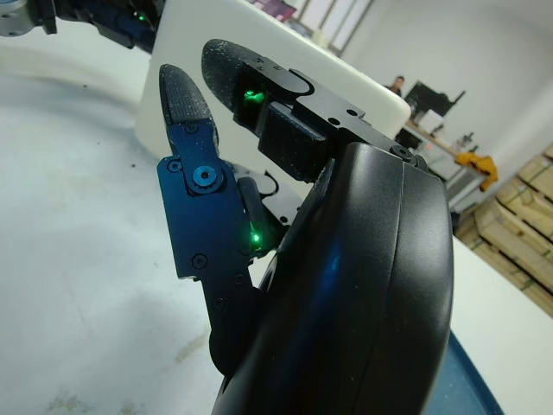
<question>What's the camera's distance to the surface at (78,379)? Use centimeters.</question>
<answer>12 centimeters</answer>
<question>Can you tell if the surface at (221,229) is closer to the camera than the surface at (82,169)?</question>
<answer>Yes</answer>
<question>Is the surface at (24,380) more distant from the camera than 30 centimeters?</question>
<answer>No</answer>
<question>Give the depth of the surface at (185,283) relative to the camera. Use centimeters.</question>
<answer>18 centimeters</answer>
<question>For the surface at (183,352) and the surface at (466,354), whose distance to the camera is larger?</question>
<answer>The surface at (466,354)</answer>
<question>distance the surface at (185,283) and the surface at (24,380)
Use centimeters.</question>
<answer>9 centimeters</answer>
